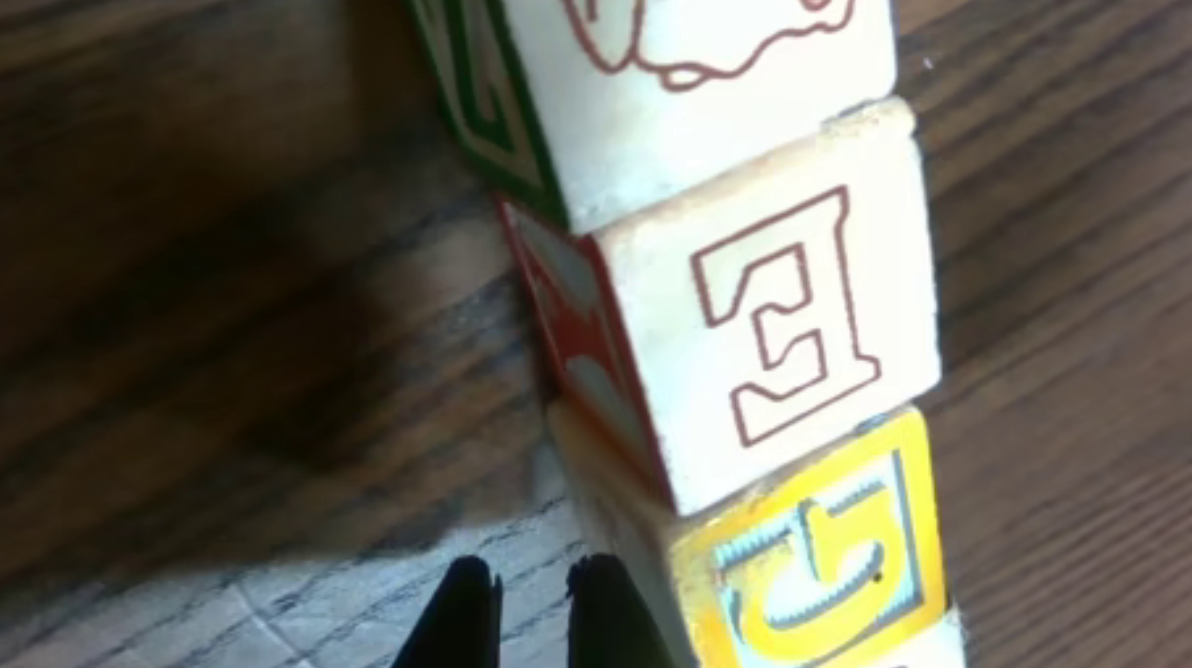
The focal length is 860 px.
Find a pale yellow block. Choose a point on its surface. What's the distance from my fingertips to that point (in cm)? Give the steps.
Where the fingertips would meet: at (515, 602), depth ≈ 9.5 cm
Pale yellow block: at (793, 585), depth ≈ 8.5 cm
Forward = object depth - fingertip depth = 8.5 - 9.5 = -1.0 cm
Right of the fingertips ≈ 2.8 cm
Down from the fingertips ≈ -0.5 cm
Straight-line distance = sqrt(forward^2 + right^2 + down^2) = sqrt((-1.0)^2 + 2.8^2 + (-0.5)^2) = 3.0 cm
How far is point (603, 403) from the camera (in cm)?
8.6
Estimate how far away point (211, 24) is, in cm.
7.8
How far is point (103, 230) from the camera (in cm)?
8.1
